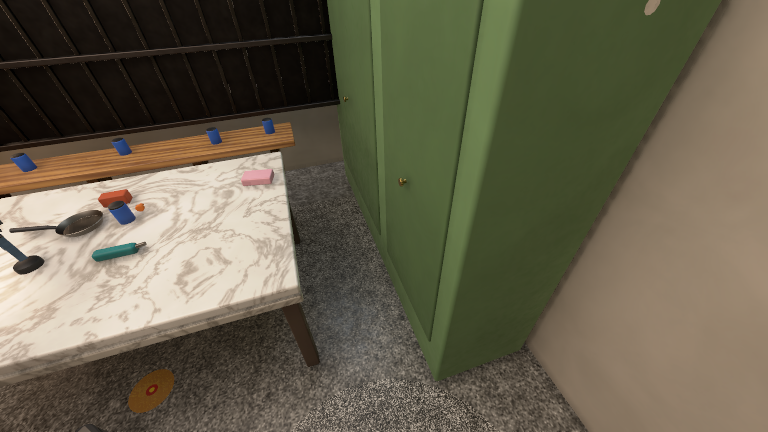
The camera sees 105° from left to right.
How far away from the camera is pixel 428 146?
945 millimetres

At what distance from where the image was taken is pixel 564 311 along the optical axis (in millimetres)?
1349

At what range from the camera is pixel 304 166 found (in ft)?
10.620

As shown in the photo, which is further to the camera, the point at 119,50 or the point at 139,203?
the point at 119,50

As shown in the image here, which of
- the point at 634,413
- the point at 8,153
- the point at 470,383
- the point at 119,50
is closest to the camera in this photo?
the point at 634,413

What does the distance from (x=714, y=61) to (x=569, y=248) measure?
636 millimetres

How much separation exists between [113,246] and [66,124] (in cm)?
128.3

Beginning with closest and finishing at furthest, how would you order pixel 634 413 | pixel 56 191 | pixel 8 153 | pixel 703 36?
pixel 703 36 → pixel 634 413 → pixel 56 191 → pixel 8 153

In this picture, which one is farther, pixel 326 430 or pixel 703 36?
pixel 326 430

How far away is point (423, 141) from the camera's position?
38.35 inches

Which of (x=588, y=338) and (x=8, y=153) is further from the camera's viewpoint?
(x=8, y=153)

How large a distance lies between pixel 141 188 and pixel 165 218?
15.50 inches

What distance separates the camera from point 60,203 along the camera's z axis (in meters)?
1.576

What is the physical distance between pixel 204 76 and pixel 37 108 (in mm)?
974

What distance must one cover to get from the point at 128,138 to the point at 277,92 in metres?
1.479

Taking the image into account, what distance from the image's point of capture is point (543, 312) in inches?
58.56

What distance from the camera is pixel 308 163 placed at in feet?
10.598

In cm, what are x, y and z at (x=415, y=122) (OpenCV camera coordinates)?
(10.7, -31.7, 100.2)

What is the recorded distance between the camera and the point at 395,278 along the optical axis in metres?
1.901

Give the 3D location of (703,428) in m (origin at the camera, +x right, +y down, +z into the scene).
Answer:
(0.977, 0.650, 0.905)

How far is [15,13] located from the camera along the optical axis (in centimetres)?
157.1

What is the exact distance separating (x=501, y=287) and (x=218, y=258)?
1.151 meters

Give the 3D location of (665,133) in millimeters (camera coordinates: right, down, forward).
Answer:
(789, -231, 829)
